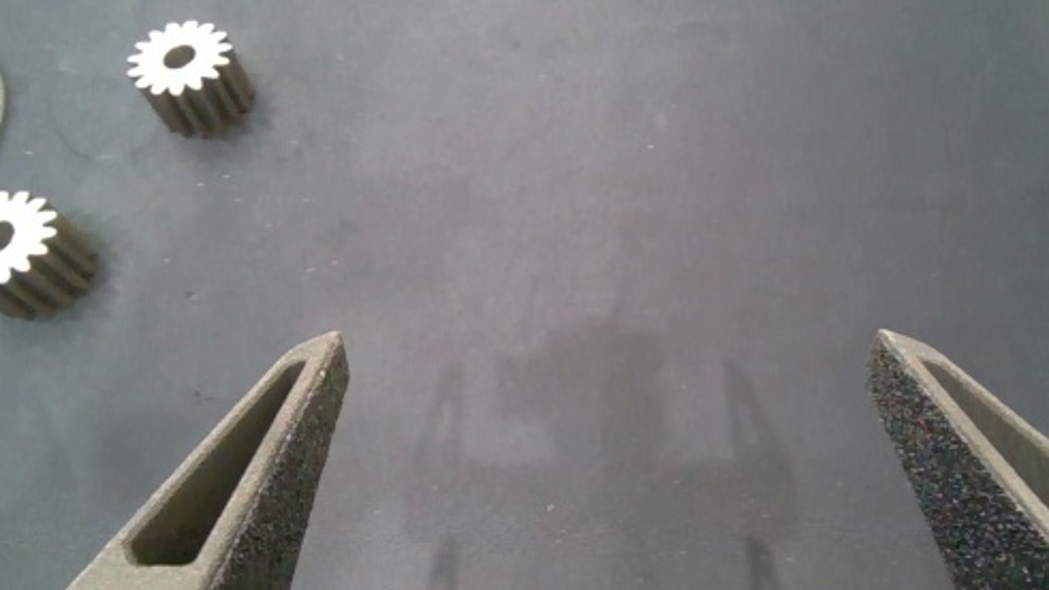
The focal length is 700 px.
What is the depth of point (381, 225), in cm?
27.9
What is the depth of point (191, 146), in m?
0.300
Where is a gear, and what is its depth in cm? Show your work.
Pixel: (189, 75)
Edges: (150, 99), (236, 56)
Size in the image = √((236 − 150)² + (99 − 56)²) = 96 px
Real size ≈ 3.9 cm
Depth = focal length × real size ÷ size in the image = 700 × 3.9 ÷ 96 = 28.4 cm
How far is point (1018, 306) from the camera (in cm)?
25.6
